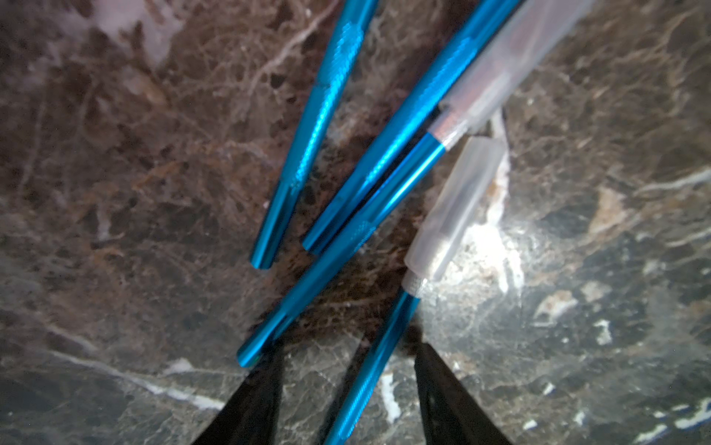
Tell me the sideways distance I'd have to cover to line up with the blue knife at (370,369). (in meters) right 0.008
